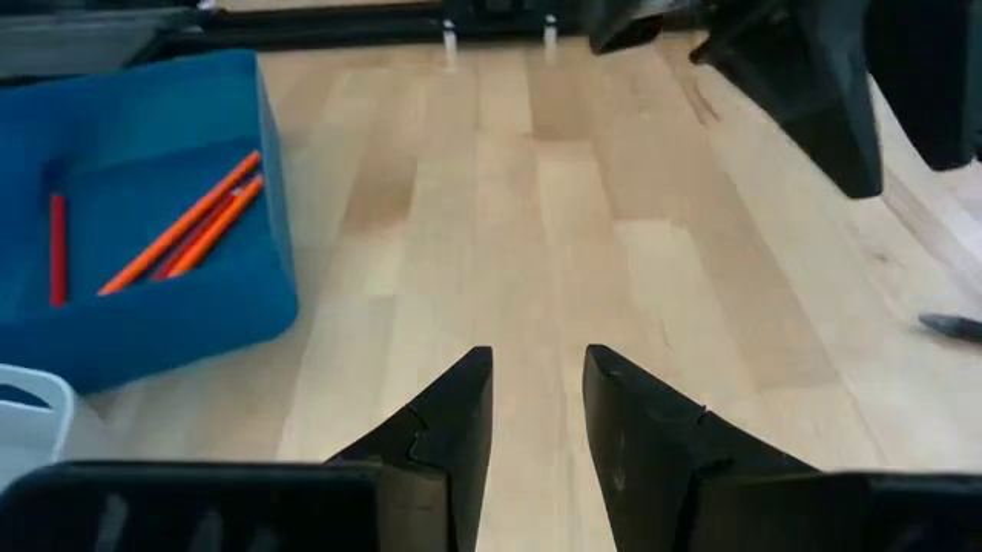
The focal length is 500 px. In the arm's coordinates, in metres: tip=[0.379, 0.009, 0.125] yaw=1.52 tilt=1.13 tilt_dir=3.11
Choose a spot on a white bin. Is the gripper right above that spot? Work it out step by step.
White bin: at (36, 423)
Going straight down, the gripper lands: below the image
Offset right in the image ~ -0.213 m
Offset up in the image ~ 0.042 m
Image right, in the arm's axes = (cos(yaw), sin(yaw)) = (cos(1.52), sin(1.52)) = (0.051, 0.999)
Image up, in the arm's axes = (-sin(yaw), cos(yaw)) = (-0.999, 0.051)
Move = offset right * image right + offset up * image up = -0.213 * (0.051, 0.999) + 0.042 * (-0.999, 0.051) = (-0.053, -0.211) m
Goal = tip + move = (0.379, 0.009) + (-0.053, -0.211) = (0.326, -0.202) m
Distance to move = sqrt((-0.053)**2 + (-0.211)**2) = 0.218 m
Lined up (within 0.02 m)? 0.218 >= 0.02, so no
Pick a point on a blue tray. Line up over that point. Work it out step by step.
Blue tray: at (125, 140)
Going straight down, the gripper lands: below the image
Offset right in the image ~ -0.315 m
Offset up in the image ~ 0.298 m
Image right, in the arm's axes = (cos(yaw), sin(yaw)) = (cos(1.52), sin(1.52)) = (0.051, 0.999)
Image up, in the arm's axes = (-sin(yaw), cos(yaw)) = (-0.999, 0.051)
Move = offset right * image right + offset up * image up = -0.315 * (0.051, 0.999) + 0.298 * (-0.999, 0.051) = (-0.314, -0.299) m
Goal = tip + move = (0.379, 0.009) + (-0.314, -0.299) = (0.065, -0.290) m
Distance to move = sqrt((-0.314)**2 + (-0.299)**2) = 0.434 m
Lined up before moving (within 0.02 m)? 0.434 >= 0.02, so no
